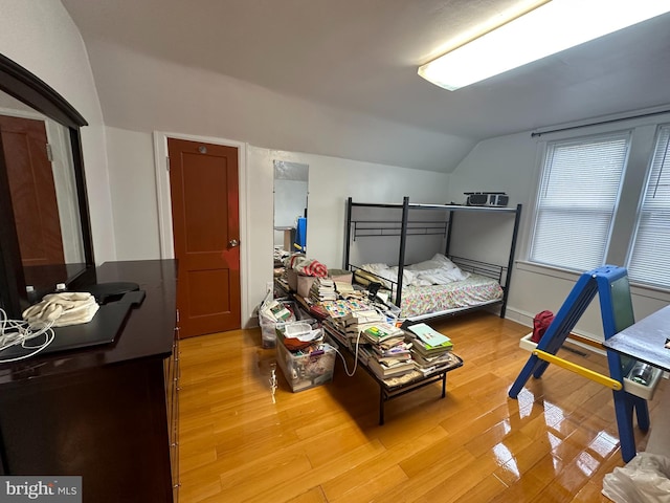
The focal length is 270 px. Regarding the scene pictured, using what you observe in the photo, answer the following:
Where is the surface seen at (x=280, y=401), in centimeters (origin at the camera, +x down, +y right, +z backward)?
(107, -39, -190)

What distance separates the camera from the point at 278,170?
288 centimetres

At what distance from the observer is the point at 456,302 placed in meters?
3.03

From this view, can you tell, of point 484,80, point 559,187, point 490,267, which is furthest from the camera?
point 490,267

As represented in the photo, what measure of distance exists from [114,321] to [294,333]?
4.27 ft

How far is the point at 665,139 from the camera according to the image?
2.34m

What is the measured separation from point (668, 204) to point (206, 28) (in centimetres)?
381

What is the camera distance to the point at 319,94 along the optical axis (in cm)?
226

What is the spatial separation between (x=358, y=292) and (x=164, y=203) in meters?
1.99

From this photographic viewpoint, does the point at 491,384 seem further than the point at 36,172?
Yes

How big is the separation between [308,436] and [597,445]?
5.80 ft

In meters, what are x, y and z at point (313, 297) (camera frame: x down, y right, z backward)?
(0.43, -0.20, -2.56)

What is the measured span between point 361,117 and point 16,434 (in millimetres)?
2955

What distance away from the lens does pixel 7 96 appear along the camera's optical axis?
0.92 m

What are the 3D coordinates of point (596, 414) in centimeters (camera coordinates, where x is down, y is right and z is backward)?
(115, 185, -189)

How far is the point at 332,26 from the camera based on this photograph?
4.76 ft

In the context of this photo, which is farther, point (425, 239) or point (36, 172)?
point (425, 239)

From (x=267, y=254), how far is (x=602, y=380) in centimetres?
281

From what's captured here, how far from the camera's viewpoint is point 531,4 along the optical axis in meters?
1.26

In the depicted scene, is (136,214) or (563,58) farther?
(136,214)

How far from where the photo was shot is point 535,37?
143cm

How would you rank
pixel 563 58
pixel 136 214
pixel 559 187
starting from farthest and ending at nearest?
pixel 559 187 > pixel 136 214 > pixel 563 58

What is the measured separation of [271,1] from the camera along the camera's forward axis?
1.29m
